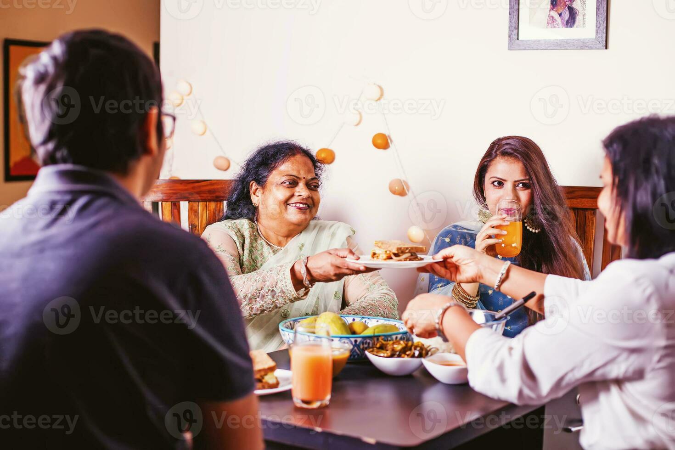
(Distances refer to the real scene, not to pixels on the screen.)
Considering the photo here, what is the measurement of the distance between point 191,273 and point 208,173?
2.54 m

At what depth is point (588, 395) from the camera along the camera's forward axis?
1212mm

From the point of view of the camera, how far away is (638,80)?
2.45 m

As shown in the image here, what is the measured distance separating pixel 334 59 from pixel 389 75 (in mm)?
288

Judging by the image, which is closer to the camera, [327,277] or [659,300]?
[659,300]

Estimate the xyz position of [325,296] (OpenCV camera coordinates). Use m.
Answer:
(-0.05, 0.29, 2.58)

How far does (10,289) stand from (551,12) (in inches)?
91.8

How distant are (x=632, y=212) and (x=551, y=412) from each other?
696 mm

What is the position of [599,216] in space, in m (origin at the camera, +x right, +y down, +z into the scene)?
(1.04, -0.03, 2.56)

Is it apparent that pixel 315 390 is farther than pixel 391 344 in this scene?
No

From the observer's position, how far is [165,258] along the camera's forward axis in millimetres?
863

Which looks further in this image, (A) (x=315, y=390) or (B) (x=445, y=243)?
(B) (x=445, y=243)

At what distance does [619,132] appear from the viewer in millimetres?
1216

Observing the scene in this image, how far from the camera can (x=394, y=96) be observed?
114 inches

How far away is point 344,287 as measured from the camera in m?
2.61

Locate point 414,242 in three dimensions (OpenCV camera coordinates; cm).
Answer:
(35, 8, 290)

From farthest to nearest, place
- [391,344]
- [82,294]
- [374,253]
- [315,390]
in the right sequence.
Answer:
1. [374,253]
2. [391,344]
3. [315,390]
4. [82,294]

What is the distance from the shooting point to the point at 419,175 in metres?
2.88

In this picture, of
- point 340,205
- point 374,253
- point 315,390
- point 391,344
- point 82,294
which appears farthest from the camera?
point 340,205

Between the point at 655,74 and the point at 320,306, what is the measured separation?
1552mm

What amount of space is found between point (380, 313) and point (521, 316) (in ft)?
1.71

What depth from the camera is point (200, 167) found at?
3.37 meters

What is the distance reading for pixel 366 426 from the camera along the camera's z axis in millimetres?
1203
